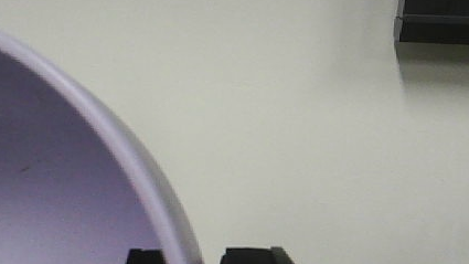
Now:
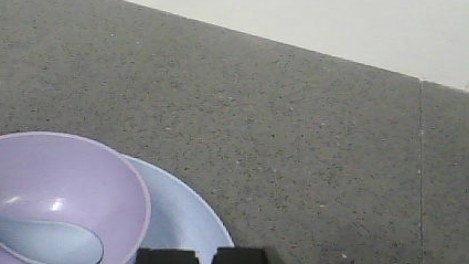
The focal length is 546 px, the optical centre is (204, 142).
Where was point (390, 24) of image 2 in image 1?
[348, 262]
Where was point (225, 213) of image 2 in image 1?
out of view
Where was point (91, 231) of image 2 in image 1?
out of view
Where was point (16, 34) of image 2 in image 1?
out of view
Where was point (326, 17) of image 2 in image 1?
hidden
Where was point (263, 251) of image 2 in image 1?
on the gripper
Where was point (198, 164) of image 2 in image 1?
out of view
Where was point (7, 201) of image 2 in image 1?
out of view
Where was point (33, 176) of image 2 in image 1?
out of view
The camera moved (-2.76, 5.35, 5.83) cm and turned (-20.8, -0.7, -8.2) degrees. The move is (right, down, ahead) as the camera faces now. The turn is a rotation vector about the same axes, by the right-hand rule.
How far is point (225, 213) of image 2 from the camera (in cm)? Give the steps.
Same point in image 1: out of view, so can't triangulate
Depth by eye ~ 40.5 cm
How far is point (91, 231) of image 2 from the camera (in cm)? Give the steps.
Same point in image 1: out of view, so can't triangulate
Depth by eye ~ 35.8 cm
